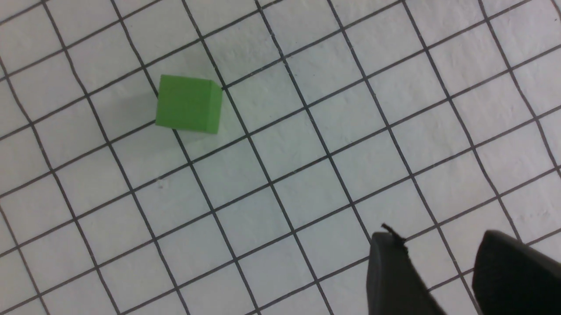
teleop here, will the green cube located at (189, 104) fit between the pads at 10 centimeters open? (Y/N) Y.
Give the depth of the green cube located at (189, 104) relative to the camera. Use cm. 26.2
